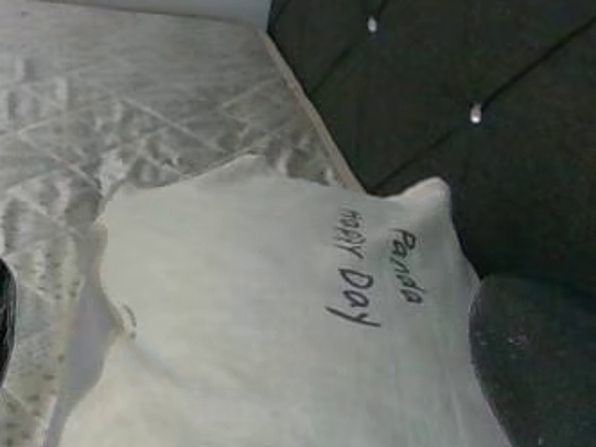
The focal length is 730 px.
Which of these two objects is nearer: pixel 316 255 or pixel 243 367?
pixel 243 367

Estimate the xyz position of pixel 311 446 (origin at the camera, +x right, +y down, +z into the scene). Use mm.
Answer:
(6, 109, 360)

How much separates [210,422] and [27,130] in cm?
61.6

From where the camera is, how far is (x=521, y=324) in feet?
0.306

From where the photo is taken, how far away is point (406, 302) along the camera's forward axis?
491 millimetres

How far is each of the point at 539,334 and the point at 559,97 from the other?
58.2 cm

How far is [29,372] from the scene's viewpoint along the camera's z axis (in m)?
0.561

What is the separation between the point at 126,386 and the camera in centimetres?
38.8

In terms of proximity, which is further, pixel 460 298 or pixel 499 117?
pixel 499 117

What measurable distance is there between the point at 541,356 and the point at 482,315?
16mm

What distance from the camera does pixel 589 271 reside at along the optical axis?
0.587 m

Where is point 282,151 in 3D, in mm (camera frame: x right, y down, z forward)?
(-21, -94, 980)

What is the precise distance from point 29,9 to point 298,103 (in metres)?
0.473

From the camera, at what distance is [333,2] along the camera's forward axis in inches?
42.04

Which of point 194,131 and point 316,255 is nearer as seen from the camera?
point 316,255

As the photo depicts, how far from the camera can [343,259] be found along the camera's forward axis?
0.508 meters

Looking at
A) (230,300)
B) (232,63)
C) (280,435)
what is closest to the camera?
(280,435)

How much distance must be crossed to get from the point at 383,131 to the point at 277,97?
0.257 metres

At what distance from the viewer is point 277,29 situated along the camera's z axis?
1275 mm

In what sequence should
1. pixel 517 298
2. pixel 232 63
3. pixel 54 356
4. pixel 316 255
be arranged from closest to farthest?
1. pixel 517 298
2. pixel 316 255
3. pixel 54 356
4. pixel 232 63

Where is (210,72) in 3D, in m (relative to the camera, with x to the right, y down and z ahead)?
(-0.134, -0.232, 1.129)

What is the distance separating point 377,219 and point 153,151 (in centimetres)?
41.2

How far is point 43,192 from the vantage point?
2.519 feet
